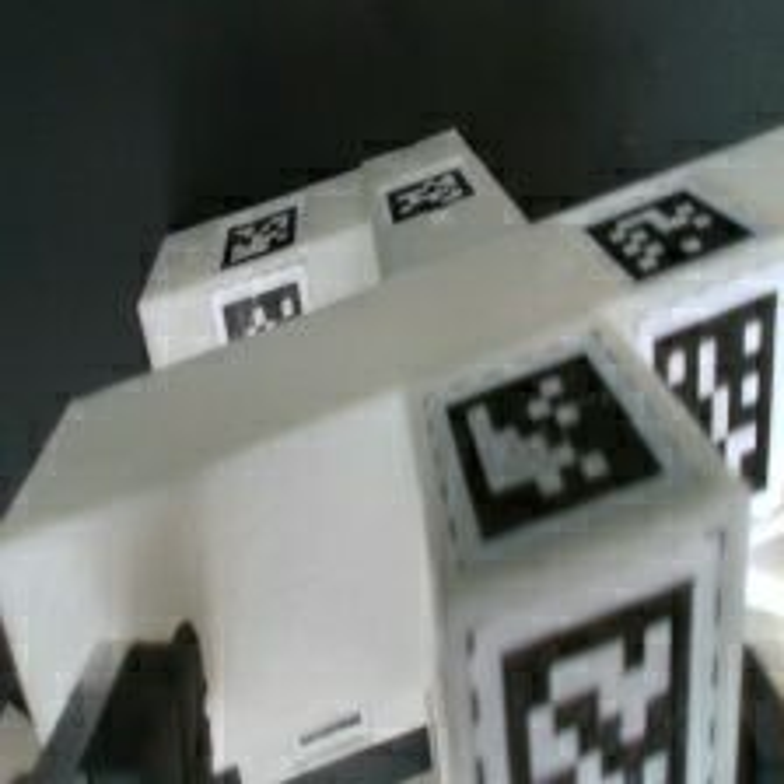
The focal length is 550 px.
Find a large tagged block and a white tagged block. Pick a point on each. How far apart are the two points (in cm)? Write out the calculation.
Large tagged block: at (589, 544), depth ≈ 5.5 cm
White tagged block: at (432, 201), depth ≈ 13.8 cm
Gap across the image ≈ 3.6 cm
Depth gap = 13.8 − 5.5 = 8.3 cm
Total distance = √(gap across the image² + depth gap²) = √(3.6² + 8.3²) = 9.0 cm
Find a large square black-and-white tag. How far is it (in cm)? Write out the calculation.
Pixel: (677, 229)
Opposite edges: (613, 254), (724, 211)
Size in pixels = √((724 − 613)² + (254 − 211)²) = 119 px
Real size ≈ 2.0 cm
Distance = focal length × real size ÷ size in pixels = 550 × 2.0 ÷ 119 = 9.2 cm
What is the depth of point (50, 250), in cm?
16.6
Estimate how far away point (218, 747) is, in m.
0.088
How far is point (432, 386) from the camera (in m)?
0.078
